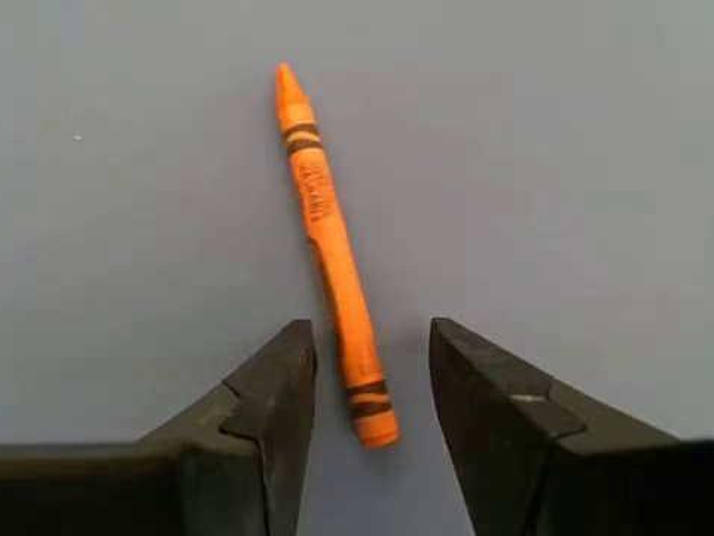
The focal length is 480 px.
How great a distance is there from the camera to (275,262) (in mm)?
104

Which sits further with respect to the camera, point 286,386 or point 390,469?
point 390,469

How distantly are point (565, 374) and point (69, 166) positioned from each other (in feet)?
0.387

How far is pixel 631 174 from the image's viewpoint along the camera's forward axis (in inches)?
4.99

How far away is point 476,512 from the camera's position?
83 millimetres

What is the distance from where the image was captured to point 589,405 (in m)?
0.069

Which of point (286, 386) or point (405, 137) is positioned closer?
point (286, 386)

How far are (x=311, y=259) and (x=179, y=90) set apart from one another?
49 mm

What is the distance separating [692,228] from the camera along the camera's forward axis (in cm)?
12.7

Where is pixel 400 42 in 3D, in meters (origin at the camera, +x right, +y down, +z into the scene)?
(0.011, -0.056, 0.122)

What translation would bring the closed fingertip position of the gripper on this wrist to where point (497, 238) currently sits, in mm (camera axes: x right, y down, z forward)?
(30, -25, 6)

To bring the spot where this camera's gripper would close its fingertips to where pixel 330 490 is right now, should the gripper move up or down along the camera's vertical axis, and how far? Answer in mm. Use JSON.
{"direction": "down", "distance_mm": 26}

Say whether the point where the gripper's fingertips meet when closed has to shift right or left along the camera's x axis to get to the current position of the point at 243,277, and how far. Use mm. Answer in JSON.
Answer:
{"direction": "left", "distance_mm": 27}

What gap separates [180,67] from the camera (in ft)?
0.358

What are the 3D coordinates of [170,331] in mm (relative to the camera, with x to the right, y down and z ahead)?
(-38, 13, 97)

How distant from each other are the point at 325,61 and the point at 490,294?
0.221ft

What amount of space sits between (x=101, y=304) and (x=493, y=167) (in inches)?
3.68

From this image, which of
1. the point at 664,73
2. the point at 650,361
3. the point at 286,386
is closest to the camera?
the point at 286,386

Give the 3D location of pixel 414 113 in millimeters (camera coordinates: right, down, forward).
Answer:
(14, -37, 118)

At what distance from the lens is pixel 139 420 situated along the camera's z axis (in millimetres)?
92

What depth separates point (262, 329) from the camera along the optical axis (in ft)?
0.329

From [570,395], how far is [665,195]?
81 millimetres

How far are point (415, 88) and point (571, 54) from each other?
46 millimetres

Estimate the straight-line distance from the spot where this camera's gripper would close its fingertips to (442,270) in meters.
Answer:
0.025

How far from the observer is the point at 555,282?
116mm

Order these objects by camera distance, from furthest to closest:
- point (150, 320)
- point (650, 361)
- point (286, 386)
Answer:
1. point (650, 361)
2. point (150, 320)
3. point (286, 386)
